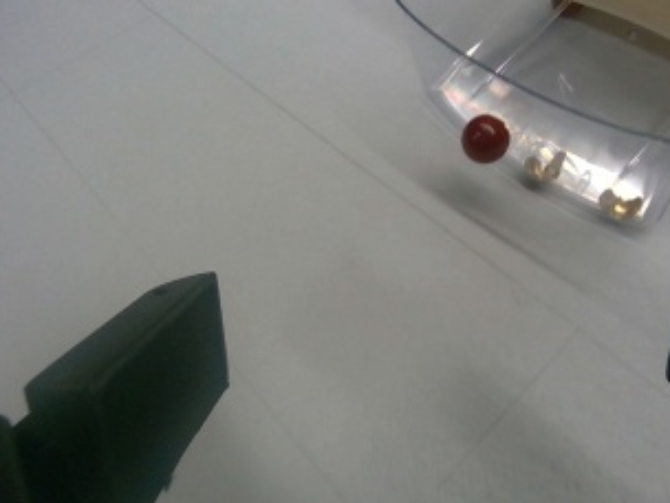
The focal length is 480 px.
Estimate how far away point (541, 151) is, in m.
0.204
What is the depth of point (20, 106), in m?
0.257
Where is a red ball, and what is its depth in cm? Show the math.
Position in the image: (485, 135)
Edges: (461, 138), (508, 138)
Size in the image = 508 − 461 = 47 px
Physical size ≈ 1.6 cm
Distance = focal length × physical size ÷ size in the image = 480 × 1.6 ÷ 47 = 16.3 cm
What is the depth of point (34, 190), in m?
0.223
